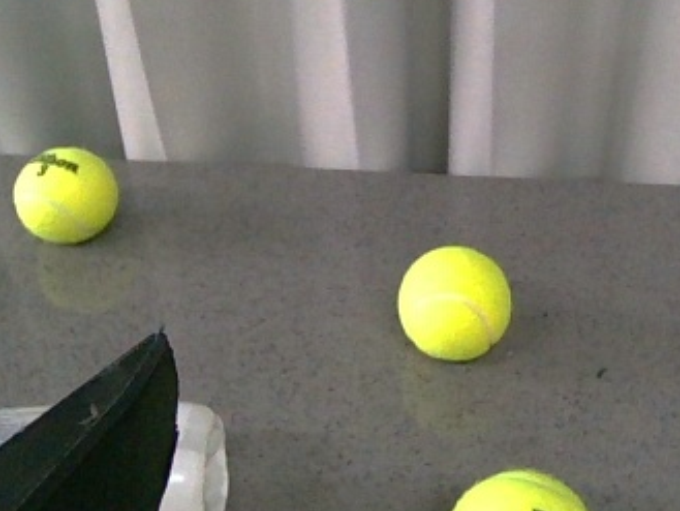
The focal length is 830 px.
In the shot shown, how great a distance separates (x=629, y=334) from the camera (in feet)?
1.700

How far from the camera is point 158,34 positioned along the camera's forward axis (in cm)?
65.9

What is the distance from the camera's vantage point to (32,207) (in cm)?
60.4

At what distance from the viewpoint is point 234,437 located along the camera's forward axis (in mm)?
471

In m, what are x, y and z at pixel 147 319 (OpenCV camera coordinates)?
(-0.124, 0.041, 0.563)

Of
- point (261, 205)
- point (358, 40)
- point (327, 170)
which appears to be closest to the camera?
point (358, 40)

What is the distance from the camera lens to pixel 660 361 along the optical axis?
49.7cm

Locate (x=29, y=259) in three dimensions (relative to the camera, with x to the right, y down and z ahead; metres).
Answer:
(-0.223, 0.001, 0.629)

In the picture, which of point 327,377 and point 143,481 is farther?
point 327,377

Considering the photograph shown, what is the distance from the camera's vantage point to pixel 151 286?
593mm

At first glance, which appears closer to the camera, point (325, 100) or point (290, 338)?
point (290, 338)

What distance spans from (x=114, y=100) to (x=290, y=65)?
6.58 inches

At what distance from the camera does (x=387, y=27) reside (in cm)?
63.9

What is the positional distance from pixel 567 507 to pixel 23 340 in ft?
1.198

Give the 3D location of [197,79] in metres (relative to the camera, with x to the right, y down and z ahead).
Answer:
(-0.118, -0.148, 0.697)

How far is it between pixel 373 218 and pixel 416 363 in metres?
0.172

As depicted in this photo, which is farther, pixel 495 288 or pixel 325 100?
pixel 325 100

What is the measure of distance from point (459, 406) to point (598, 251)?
192 mm

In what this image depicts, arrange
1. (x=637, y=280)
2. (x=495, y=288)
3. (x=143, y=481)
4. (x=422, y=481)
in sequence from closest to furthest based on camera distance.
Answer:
(x=143, y=481), (x=422, y=481), (x=495, y=288), (x=637, y=280)

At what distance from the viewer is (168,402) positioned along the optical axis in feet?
0.342

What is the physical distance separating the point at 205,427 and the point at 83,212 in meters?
0.275

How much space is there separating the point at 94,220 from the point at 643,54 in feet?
1.439

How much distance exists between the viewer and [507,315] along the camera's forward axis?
0.489m
